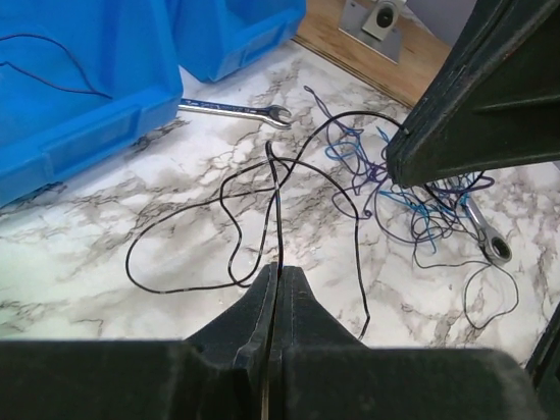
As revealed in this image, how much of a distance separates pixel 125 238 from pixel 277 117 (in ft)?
0.67

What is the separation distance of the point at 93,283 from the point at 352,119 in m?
0.34

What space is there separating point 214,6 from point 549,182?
1.844ft

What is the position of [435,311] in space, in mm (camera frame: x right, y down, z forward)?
(148, 97, 369)

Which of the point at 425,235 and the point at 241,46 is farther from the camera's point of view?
the point at 425,235

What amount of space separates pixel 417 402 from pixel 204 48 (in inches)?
15.07

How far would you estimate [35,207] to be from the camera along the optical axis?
276mm

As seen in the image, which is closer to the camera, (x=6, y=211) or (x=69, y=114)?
(x=6, y=211)

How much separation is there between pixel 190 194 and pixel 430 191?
281 millimetres

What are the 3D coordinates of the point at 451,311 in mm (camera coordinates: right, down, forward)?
(168, 99, 377)

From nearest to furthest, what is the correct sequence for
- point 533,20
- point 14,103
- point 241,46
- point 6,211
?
point 533,20, point 6,211, point 14,103, point 241,46

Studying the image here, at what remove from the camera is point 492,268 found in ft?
1.43

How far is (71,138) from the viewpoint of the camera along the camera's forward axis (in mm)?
254

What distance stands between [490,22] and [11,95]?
324 millimetres

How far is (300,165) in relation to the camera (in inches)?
15.74

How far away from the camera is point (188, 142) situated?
0.36 m

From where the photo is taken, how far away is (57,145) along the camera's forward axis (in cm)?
24.7

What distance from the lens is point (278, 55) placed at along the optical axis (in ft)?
1.59

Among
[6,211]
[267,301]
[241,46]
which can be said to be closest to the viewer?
[267,301]

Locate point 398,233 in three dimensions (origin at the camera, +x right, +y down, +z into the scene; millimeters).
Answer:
(122, 25, 405)

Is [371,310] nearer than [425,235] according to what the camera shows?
Yes

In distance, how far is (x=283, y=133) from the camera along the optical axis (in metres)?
0.42

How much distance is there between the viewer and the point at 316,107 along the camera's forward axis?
46.1 cm
